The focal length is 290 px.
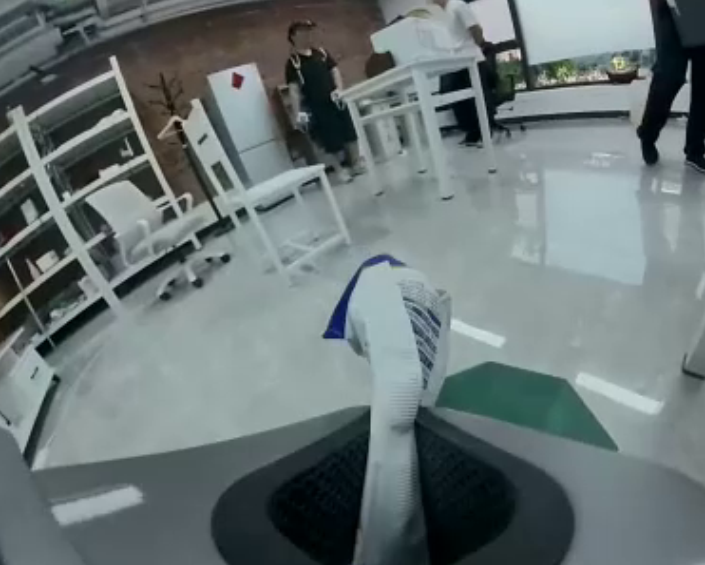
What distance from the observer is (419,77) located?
1221mm

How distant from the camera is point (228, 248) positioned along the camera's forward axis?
7.801 feet

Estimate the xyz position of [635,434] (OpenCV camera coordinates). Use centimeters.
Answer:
(48.5, 28.5, 33.0)

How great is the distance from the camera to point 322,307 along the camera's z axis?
1088mm

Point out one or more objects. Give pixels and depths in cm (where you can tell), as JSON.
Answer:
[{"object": "wrapper", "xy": [396, 375]}, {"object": "bin", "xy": [525, 402], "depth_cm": 29.2}]

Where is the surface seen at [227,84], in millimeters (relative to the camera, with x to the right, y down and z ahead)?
(-1301, -1906, 2428)

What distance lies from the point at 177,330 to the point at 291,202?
1.931m

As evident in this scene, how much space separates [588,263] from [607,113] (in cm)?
305.0

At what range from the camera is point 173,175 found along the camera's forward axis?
2.941 m

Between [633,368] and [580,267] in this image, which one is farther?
[580,267]

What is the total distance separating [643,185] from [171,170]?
4065mm

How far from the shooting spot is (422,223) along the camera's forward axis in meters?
1.399

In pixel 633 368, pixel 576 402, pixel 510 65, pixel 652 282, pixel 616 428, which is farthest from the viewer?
pixel 510 65

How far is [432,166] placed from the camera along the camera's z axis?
2.345m

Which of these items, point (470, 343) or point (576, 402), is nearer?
point (576, 402)

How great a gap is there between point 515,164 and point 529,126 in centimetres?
174.6

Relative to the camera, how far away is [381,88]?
1.475 metres

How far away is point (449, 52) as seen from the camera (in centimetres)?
139.6
